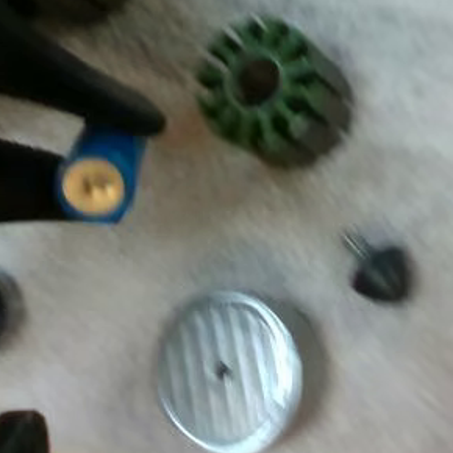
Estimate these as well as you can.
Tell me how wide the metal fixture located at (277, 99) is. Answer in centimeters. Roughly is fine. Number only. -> 5
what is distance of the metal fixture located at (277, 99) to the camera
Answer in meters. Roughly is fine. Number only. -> 0.28
